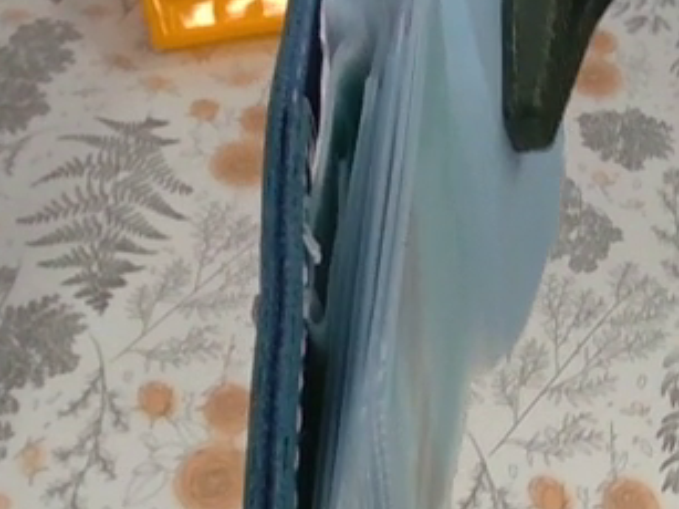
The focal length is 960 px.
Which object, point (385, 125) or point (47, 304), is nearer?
point (385, 125)

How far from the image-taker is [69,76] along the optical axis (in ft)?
2.12

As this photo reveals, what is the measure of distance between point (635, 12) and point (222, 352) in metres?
0.42

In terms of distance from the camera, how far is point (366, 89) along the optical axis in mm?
89

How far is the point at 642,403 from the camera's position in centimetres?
50.4

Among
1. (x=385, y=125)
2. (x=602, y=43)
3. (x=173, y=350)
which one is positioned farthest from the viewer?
(x=602, y=43)

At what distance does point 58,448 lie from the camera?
0.47 meters

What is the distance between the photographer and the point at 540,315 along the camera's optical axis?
537 millimetres

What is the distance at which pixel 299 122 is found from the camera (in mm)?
84

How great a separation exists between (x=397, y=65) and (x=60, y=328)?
45.9 centimetres

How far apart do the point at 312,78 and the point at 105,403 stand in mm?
432

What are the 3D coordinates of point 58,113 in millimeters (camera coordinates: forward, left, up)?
(624, 185, 92)

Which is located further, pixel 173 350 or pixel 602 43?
pixel 602 43

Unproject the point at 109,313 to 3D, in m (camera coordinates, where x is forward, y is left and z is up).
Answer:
(0.527, 0.127, -0.032)

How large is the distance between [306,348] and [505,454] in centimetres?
41.9

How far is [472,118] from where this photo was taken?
0.13 metres

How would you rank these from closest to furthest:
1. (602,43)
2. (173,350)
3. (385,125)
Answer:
1. (385,125)
2. (173,350)
3. (602,43)

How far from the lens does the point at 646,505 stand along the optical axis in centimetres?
46.8

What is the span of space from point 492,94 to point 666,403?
40.6 centimetres

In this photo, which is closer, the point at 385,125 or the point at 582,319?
the point at 385,125

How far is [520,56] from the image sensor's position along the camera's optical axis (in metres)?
0.14

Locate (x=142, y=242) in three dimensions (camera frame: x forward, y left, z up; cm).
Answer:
(56.0, 11.6, 0.7)
